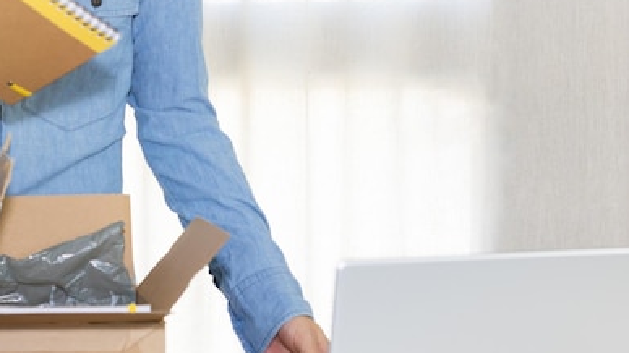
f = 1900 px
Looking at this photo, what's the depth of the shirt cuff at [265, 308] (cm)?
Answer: about 206 centimetres
